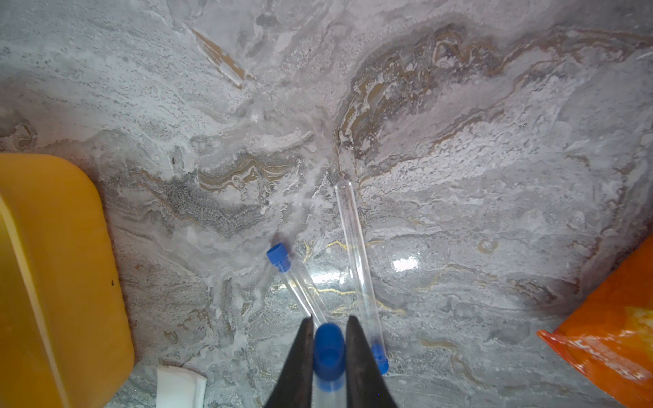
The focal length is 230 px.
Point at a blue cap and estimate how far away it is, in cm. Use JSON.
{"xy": [277, 254], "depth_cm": 18.5}
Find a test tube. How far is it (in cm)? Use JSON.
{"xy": [293, 272], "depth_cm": 20.2}
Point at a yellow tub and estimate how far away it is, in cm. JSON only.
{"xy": [66, 349], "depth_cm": 16.8}
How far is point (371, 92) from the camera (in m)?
0.165
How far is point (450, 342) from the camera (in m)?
0.200
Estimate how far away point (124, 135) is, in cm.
19.1
